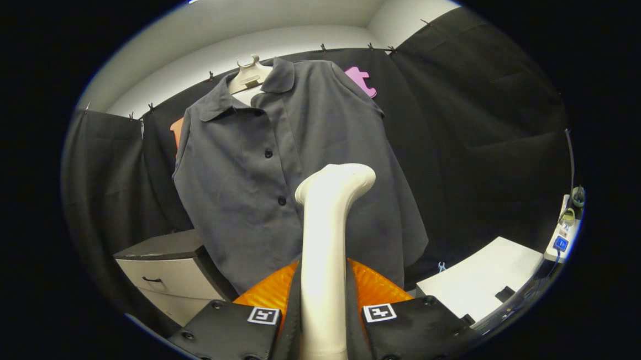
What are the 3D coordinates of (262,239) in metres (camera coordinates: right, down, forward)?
(-0.112, 0.129, 0.315)

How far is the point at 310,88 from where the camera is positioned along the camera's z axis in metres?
0.347

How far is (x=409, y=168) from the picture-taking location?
3.447 ft

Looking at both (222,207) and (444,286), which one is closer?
(222,207)

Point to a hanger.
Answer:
[248,75]

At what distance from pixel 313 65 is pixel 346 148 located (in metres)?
0.269

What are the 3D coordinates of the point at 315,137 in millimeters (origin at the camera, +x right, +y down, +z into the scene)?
(-10, -92, 331)

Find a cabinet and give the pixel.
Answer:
(168, 274)

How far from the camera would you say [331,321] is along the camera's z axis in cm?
6.8

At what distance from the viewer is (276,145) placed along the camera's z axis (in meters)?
0.327

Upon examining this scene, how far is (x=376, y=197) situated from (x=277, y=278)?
0.801ft

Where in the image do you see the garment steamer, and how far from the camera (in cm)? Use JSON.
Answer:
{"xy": [326, 246], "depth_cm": 11.1}

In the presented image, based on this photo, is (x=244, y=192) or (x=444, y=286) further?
(x=444, y=286)

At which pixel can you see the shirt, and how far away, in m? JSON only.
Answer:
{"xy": [273, 180], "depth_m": 0.317}

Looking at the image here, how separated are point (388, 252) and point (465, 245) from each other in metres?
1.253

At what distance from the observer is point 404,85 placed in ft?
3.398

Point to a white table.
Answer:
[483, 280]

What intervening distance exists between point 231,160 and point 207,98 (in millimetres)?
229

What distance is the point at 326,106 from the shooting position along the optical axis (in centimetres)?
33.7

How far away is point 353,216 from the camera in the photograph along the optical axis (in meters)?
0.317

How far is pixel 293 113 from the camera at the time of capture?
13.23 inches
